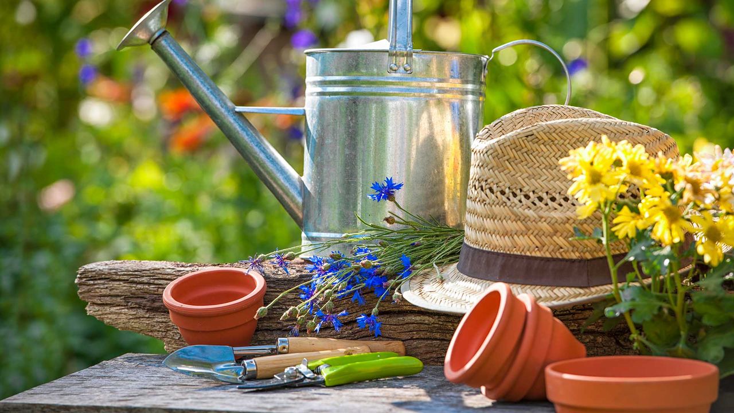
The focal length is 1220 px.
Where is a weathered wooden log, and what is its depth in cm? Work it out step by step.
Pixel: (402, 318)
Edge pixels: (76, 283), (631, 349)
Size in the image = √((631 − 76)² + (349 − 283)²) = 559 px
Actual size ≈ 64.4 cm
Distance from the camera = focal length × actual size / size in the image = 1220 × 64.4 / 559 = 140.6 cm
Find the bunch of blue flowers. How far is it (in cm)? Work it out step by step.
Pixel: (363, 265)
Edge pixels: (257, 316), (460, 230)
Size in the image = √((460 − 257)² + (316 − 230)²) = 220 px
Actual size ≈ 24.0 cm
Distance from the camera = focal length × actual size / size in the image = 1220 × 24.0 / 220 = 133.1 cm
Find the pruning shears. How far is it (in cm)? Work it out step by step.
Pixel: (341, 370)
Edge pixels: (237, 386), (421, 361)
Size in the image = √((421 − 237)² + (386 − 361)²) = 186 px
Actual size ≈ 18.2 cm
Distance from the camera = focal length × actual size / size in the image = 1220 × 18.2 / 186 = 119.4 cm
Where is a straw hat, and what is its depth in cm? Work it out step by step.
Pixel: (529, 213)
Edge pixels: (463, 312), (597, 114)
Size in the image = √((597 − 463)² + (312 − 114)²) = 239 px
Actual size ≈ 23.3 cm
Distance from the camera = focal length × actual size / size in the image = 1220 × 23.3 / 239 = 118.9 cm
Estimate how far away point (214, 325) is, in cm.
128.4
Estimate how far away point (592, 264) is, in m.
1.156
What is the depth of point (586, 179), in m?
1.064
